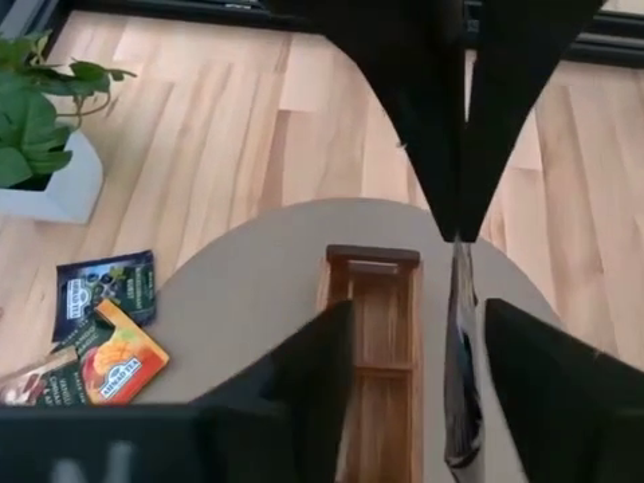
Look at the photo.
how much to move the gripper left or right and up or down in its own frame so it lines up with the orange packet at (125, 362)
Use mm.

Left: 205 millimeters, down: 140 millimeters

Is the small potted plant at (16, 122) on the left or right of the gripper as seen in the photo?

Left

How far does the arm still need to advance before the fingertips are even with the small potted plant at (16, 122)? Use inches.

7.4 inches

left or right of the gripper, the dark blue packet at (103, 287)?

Left

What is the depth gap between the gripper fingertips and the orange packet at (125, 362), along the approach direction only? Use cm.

17.9 centimeters

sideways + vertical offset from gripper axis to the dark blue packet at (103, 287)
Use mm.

Left: 237 millimeters, down: 97 millimeters

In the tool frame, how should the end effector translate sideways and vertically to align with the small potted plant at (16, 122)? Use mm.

Left: 244 millimeters, up: 35 millimeters

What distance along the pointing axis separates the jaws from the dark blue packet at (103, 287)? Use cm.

22.0 centimeters

